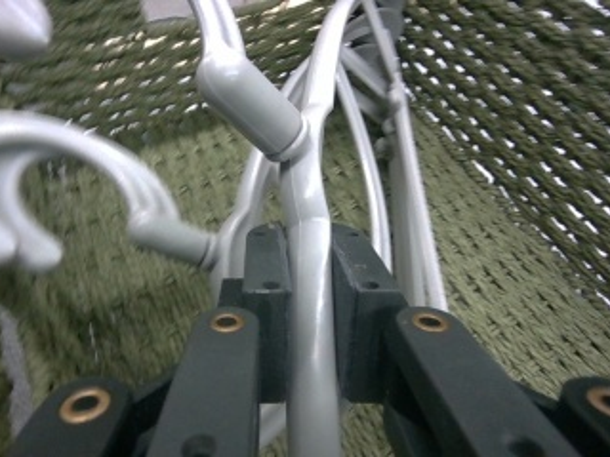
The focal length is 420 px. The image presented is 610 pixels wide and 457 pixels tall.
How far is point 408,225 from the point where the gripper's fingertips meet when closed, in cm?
11.7

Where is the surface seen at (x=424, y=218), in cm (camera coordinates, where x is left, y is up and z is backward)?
(-5.9, 0.5, -21.4)

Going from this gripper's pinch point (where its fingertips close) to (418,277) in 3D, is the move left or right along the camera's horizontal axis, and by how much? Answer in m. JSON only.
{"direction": "right", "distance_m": 0.054}

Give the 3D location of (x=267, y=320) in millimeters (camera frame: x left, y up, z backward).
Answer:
(7, -17, -77)

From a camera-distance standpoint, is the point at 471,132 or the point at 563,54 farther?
the point at 471,132

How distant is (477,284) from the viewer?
0.23 meters

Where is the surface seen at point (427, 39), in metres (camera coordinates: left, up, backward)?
(-0.078, 0.121, -0.271)

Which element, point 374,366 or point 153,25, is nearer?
point 374,366

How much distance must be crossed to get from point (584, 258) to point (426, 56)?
153 mm

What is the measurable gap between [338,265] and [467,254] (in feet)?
0.57

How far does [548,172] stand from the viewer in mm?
232

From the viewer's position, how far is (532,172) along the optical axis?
240 millimetres

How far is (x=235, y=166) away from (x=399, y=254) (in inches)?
4.39

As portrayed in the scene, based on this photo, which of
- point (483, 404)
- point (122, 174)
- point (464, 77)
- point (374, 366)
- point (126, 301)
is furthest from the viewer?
point (464, 77)

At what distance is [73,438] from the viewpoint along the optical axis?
0.05 metres

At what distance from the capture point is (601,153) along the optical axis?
205mm

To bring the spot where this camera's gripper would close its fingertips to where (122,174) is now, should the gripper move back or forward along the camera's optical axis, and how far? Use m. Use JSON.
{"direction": "forward", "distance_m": 0.021}

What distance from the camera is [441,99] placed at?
0.918ft

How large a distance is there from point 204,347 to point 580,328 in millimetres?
227

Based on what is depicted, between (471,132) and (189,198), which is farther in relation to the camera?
(471,132)

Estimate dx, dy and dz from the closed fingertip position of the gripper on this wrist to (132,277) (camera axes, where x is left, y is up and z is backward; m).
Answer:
(0.090, -0.018, -0.095)

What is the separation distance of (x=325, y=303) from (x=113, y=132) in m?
0.22

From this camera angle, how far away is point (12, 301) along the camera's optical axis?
109 millimetres

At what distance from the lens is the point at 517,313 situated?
225mm

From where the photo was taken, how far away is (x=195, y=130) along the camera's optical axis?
268mm

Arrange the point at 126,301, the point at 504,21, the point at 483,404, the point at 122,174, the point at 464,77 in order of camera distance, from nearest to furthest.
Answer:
the point at 483,404 < the point at 122,174 < the point at 126,301 < the point at 504,21 < the point at 464,77
